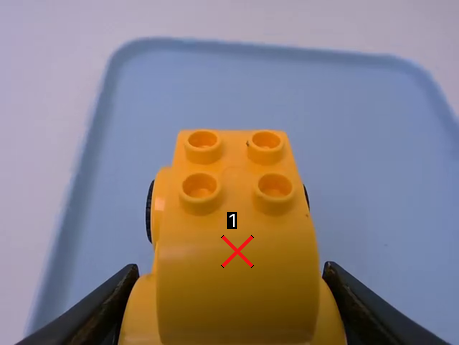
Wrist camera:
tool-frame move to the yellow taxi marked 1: right by 0.1 cm, up by 3.4 cm and back by 2.6 cm
